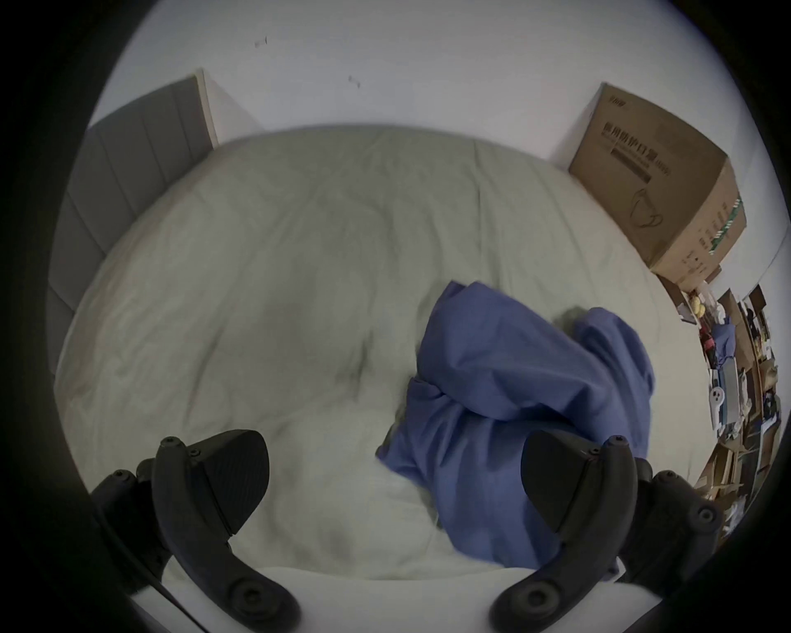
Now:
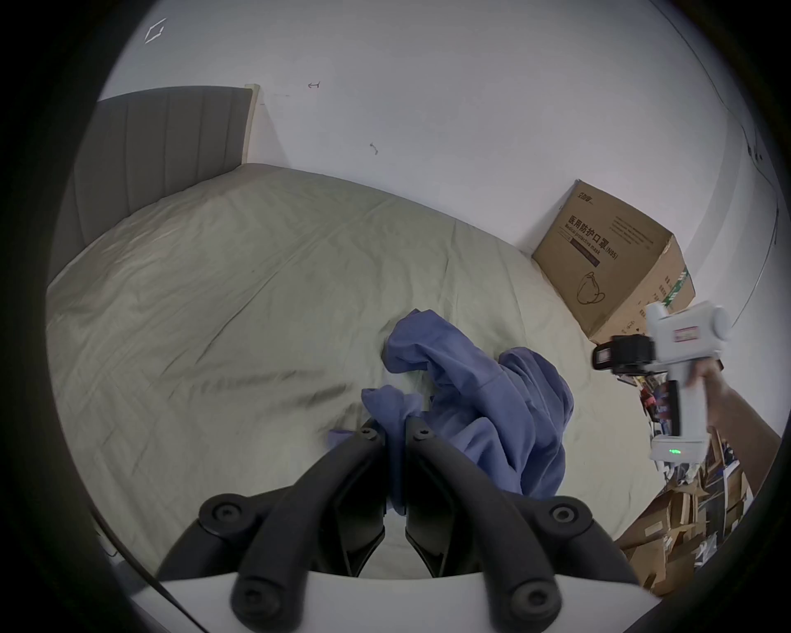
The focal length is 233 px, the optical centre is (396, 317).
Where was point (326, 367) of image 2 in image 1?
[335, 404]
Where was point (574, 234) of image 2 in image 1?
[614, 143]
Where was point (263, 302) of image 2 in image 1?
[240, 322]
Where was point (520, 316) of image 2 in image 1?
[581, 253]
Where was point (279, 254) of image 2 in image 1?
[254, 243]
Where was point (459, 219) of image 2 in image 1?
[478, 137]
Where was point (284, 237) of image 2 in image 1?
[259, 217]
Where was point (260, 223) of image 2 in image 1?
[230, 208]
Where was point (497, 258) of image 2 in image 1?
[534, 177]
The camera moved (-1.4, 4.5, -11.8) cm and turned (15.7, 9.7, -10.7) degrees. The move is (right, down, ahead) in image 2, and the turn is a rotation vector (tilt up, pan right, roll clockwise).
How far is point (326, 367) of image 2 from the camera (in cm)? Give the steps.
Match in image 1: (335, 404)
Lens distortion: small
Corrected for the turn = (335, 404) rotated by (-15.7, -9.7, 10.7) degrees = (250, 476)
Shift in y = 476 − 367 = 109 px
Pixels from centre = 476 − 317 = 159 px
Depth = (focal length × move down − pixels from centre × move ahead) / shift = (233 × 4.5 − 159 × (-11.8)) / 109 = (1048.5 − (-1876.2)) / 109 = 2924.7 / 109 = 26.8 cm
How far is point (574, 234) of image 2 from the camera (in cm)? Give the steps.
Match in image 1: (614, 143)
Lens distortion: too large to triangulate
Depth by eye ≈ 80.9 cm
